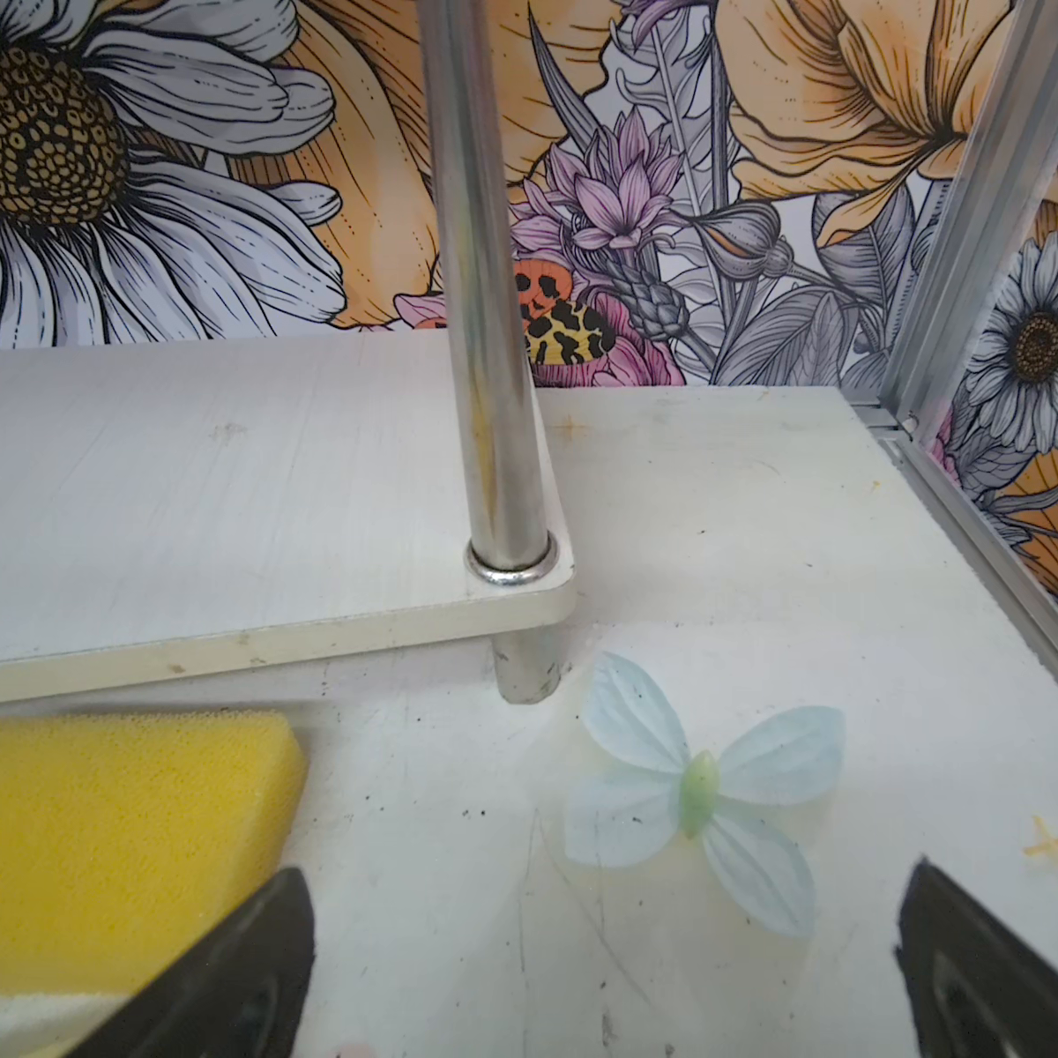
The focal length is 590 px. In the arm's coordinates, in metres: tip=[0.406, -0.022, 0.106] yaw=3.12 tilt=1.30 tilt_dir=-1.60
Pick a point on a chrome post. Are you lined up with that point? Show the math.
Chrome post: at (513, 548)
Spot straight below the gripper: (599, 1049)
Offset right in the picture ≈ -0.030 m
Offset up in the picture ≈ 0.105 m
Picture right, in the arm's axes = (cos(yaw), sin(yaw)) = (cos(3.12), sin(3.12)) = (-1.000, 0.022)
Picture up, in the arm's axes = (-sin(yaw), cos(yaw)) = (-0.022, -1.000)
Move = offset right * picture right + offset up * picture up = -0.030 * (-1.000, 0.022) + 0.105 * (-0.022, -1.000) = (0.028, -0.106) m
New position = tip + move = (0.406, -0.022) + (0.028, -0.106) = (0.434, -0.128) m
Distance to move = sqrt(0.028^2 + (-0.106)^2) = 0.110 m
Lined up (within 0.02 m)? 0.110 >= 0.02, so no
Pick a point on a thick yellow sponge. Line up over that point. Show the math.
Thick yellow sponge: at (55, 850)
Spot straight below the gripper: (599, 1049)
Offset right in the picture ≈ -0.157 m
Offset up in the picture ≈ 0.036 m
Picture right, in the arm's axes = (cos(yaw), sin(yaw)) = (cos(3.12), sin(3.12)) = (-1.000, 0.022)
Picture up, in the arm's axes = (-sin(yaw), cos(yaw)) = (-0.022, -1.000)
Move = offset right * picture right + offset up * picture up = -0.157 * (-1.000, 0.022) + 0.036 * (-0.022, -1.000) = (0.156, -0.039) m
New position = tip + move = (0.406, -0.022) + (0.156, -0.039) = (0.562, -0.061) m
Distance to move = sqrt(0.156^2 + (-0.039)^2) = 0.161 m
Lined up before the move (within 0.02 m)? 0.161 >= 0.02, so no
